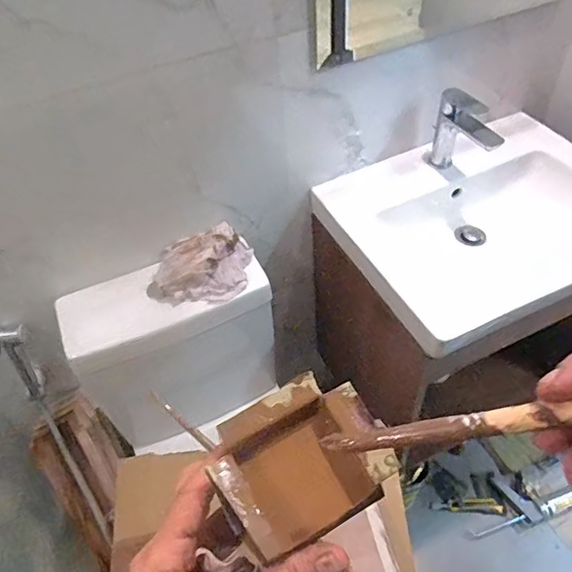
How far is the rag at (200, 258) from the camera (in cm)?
94.8
